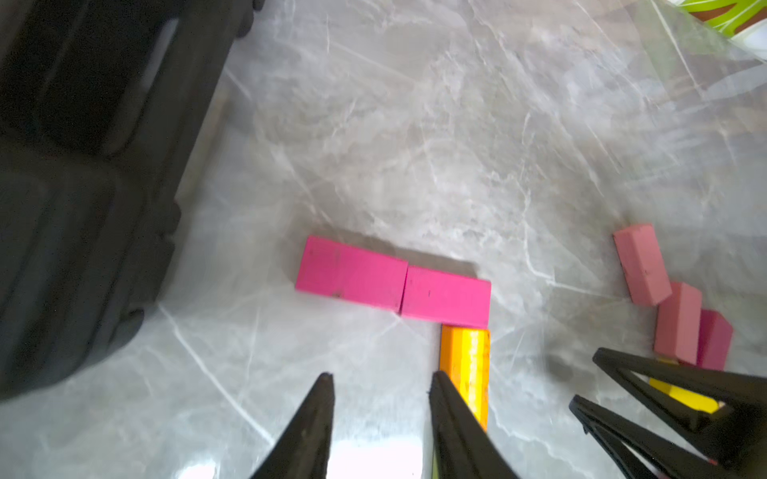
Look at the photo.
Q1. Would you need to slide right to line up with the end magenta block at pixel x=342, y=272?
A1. nope

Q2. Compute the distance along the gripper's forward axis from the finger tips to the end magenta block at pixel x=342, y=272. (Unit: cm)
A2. approximately 6.2 cm

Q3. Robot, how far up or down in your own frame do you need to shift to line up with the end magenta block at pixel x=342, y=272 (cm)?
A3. 0.5 cm up

